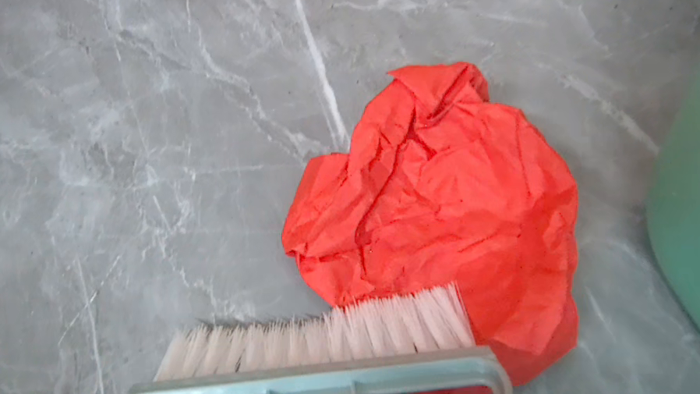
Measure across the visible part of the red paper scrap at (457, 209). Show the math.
True size ~ 9.0 cm
Edges: (328, 154), (577, 260)
Size in pixels = sqrt((577 - 328)**2 + (260 - 154)**2) = 271 px
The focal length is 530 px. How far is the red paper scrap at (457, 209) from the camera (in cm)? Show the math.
Distance from the camera = focal length * true size / size in pixels = 530 * 9.0 / 271 = 17.6 cm
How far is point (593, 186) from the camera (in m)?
0.21
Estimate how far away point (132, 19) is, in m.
0.33
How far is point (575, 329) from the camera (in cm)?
16.9
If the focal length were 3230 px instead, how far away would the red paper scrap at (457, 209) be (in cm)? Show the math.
Distance from the camera = focal length * true size / size in pixels = 3230 * 9.0 / 271 = 107.3 cm
